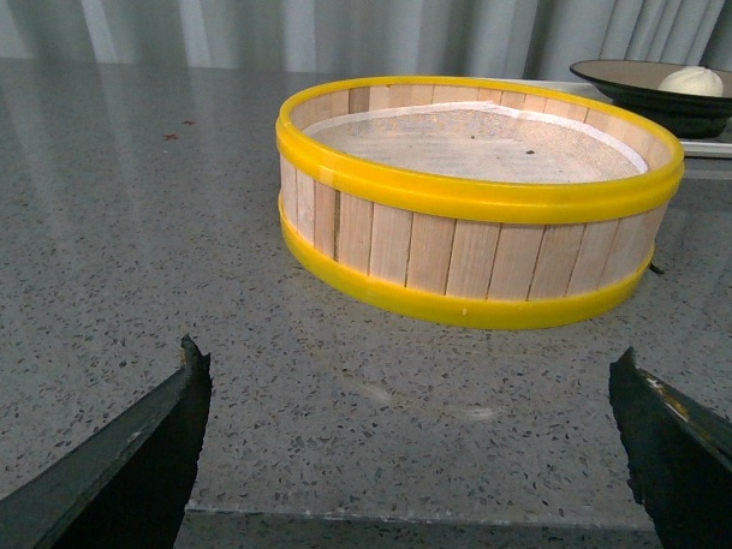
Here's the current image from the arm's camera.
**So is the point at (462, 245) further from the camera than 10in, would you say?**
no

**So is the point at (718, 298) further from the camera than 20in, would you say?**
no

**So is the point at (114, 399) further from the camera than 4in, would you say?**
yes

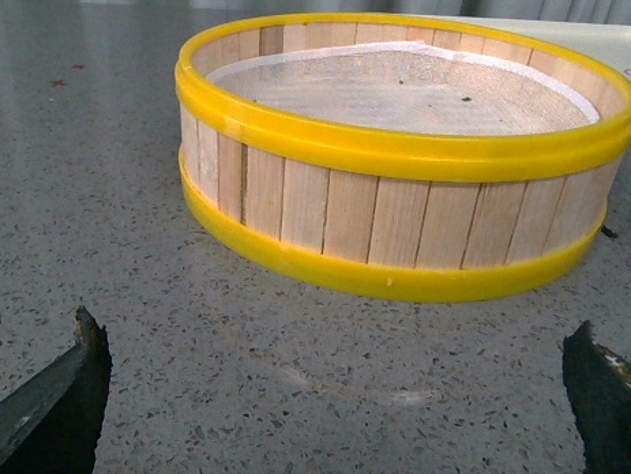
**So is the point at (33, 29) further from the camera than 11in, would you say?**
yes

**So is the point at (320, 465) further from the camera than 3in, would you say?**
yes

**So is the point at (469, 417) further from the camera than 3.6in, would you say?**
yes

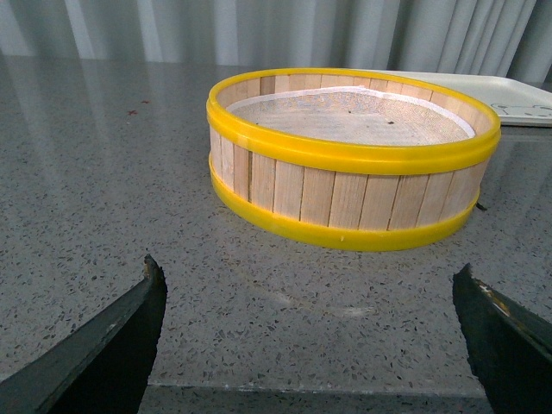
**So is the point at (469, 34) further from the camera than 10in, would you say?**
yes

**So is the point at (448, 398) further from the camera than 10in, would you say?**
no

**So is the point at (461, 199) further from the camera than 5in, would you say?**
yes

